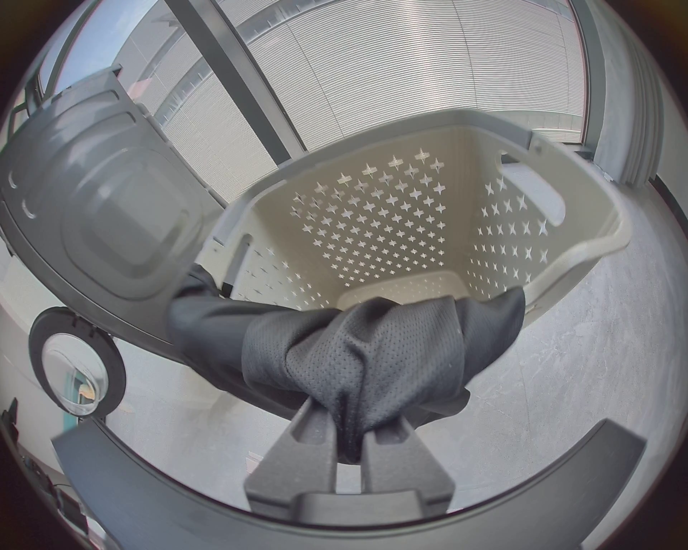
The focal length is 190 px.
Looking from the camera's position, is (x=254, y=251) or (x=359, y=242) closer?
(x=254, y=251)

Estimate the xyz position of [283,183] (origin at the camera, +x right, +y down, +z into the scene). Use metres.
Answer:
(-0.095, -0.140, 0.263)

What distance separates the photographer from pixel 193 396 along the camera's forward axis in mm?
505

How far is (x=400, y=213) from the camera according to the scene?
30.0 centimetres

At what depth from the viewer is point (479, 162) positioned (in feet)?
0.60

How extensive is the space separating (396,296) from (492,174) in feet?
1.06

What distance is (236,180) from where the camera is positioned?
0.63m

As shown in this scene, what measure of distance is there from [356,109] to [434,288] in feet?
2.14

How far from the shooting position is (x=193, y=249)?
33.4 cm

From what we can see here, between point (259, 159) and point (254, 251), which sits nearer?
point (254, 251)

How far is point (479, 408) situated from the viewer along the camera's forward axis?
9.67 inches

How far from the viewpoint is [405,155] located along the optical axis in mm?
225

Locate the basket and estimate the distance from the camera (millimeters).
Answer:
(430, 214), 295 millimeters

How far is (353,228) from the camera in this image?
1.095 ft

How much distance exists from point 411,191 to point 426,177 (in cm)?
3.1

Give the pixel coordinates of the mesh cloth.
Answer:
[372,350]

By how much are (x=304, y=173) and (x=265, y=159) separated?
0.45 metres

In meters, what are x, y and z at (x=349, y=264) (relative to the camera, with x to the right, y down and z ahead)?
(0.011, -0.021, 0.415)

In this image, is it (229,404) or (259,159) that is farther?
(259,159)
